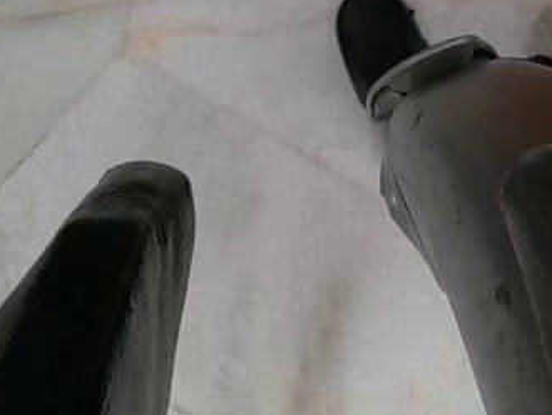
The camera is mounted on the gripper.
Q: Looking at this photo, what's the depth of the surface at (204, 163), in cm? A rough figure will do. Reply in plain English.
A: It's roughly 65 centimetres from the lens.
Q: Is the surface at (81, 298) or is the surface at (327, 281) the farther one from the camera? Reply in plain English.
A: The surface at (327, 281), it's more distant.
Q: does the surface at (333, 280) exceed 100 centimetres in distance from the camera
Answer yes or no.
A: No
Q: Tell me how far it is between the surface at (218, 91) and the surface at (81, 298). [cm] A rough figure will do. Reply in plain English.
A: Approximately 58 centimetres.
